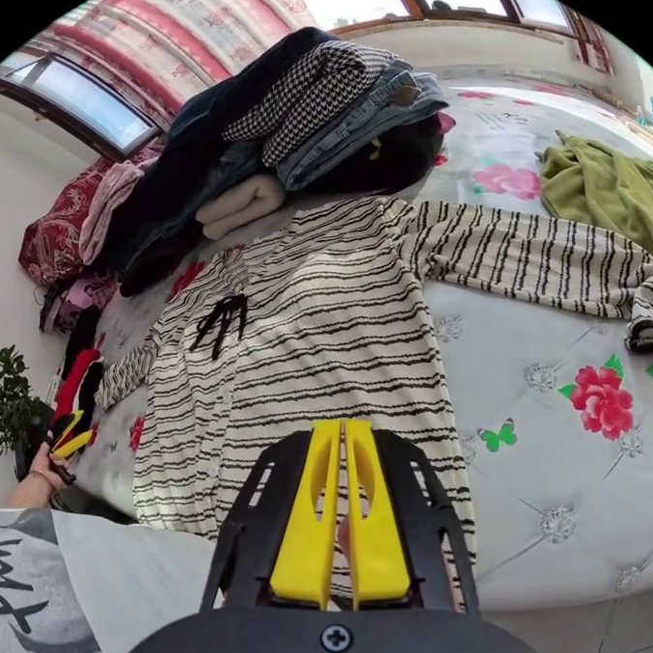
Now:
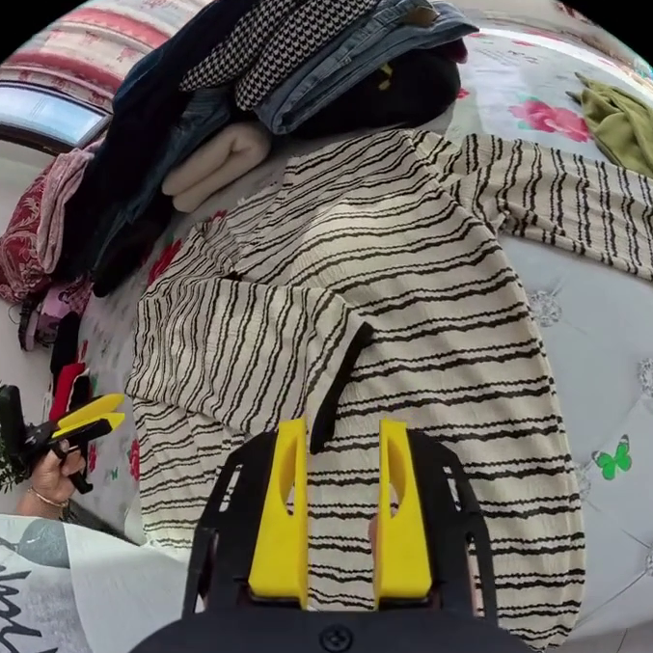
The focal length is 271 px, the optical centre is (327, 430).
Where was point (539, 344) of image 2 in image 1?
[435, 352]
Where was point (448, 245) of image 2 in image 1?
[387, 287]
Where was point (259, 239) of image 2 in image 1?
[264, 272]
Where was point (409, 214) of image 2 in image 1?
[367, 264]
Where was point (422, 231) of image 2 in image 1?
[373, 277]
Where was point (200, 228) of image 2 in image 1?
[221, 255]
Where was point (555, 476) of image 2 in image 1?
[441, 442]
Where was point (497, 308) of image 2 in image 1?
[412, 329]
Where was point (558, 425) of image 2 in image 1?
[446, 407]
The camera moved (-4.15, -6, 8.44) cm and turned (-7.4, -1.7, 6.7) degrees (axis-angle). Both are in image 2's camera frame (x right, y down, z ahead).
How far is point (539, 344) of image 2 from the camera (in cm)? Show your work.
Match in image 1: (435, 352)
Lens distortion: too large to triangulate
Depth by eye ≈ 14.8 cm
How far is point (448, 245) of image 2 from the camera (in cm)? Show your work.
Match in image 1: (387, 287)
Lens distortion: too large to triangulate
Depth by eye ≈ 17.6 cm
